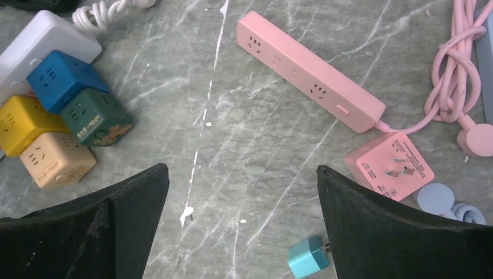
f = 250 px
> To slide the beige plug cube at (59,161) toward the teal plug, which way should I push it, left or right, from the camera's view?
right
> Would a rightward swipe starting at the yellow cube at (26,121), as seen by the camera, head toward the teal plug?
yes
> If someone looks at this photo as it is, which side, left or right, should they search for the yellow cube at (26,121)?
left
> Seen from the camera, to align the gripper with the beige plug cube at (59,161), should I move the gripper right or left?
left
